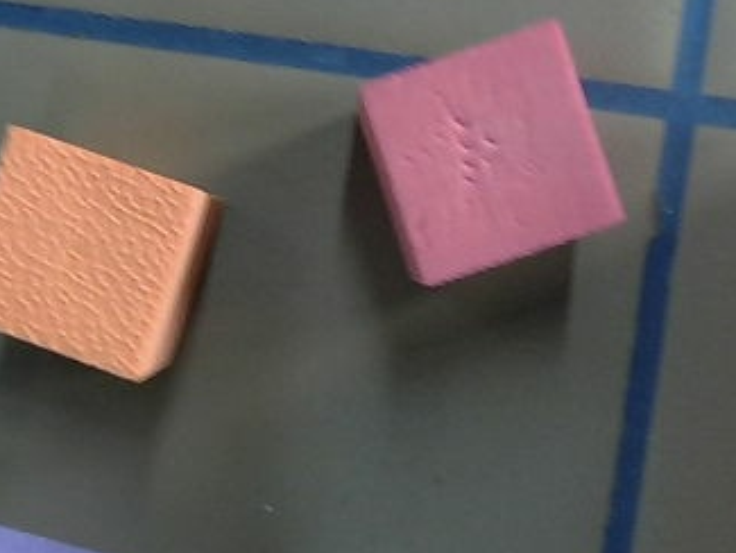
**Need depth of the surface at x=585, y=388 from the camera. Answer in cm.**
I'd say 36.7 centimeters.

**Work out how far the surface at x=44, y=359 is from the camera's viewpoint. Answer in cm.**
36.3 centimeters from the camera.

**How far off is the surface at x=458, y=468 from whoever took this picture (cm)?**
Approximately 36.7 centimeters.

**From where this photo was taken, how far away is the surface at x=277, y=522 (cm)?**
36.7 centimeters.

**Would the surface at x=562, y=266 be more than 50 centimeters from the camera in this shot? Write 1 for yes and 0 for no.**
0

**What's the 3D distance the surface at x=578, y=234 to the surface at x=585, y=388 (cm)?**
Around 7.7 centimeters.

